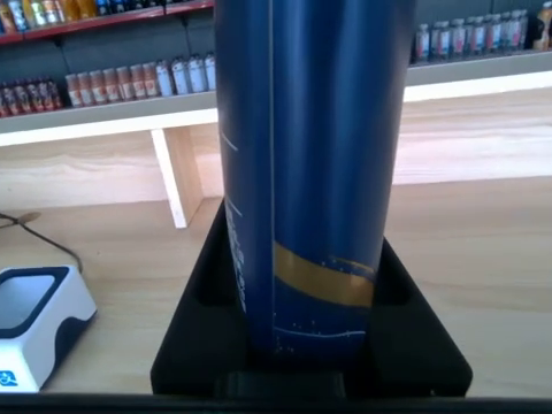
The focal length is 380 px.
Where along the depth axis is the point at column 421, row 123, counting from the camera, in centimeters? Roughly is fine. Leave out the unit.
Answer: 51
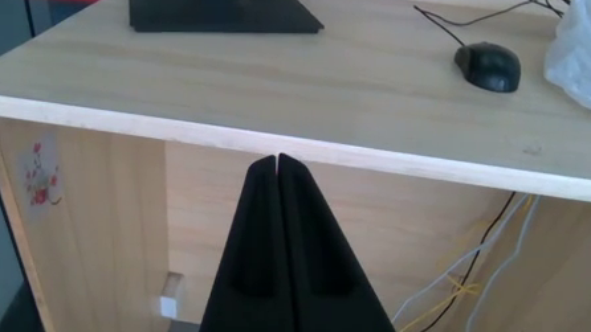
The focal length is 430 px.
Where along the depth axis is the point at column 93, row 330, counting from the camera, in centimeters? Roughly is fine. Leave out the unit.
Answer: 56
